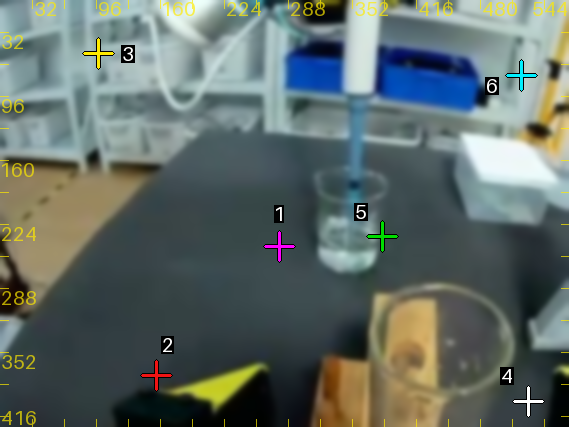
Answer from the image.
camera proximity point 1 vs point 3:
point 1
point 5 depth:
419mm
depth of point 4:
226mm
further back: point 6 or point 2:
point 6
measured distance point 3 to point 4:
2612mm
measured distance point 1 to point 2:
188mm
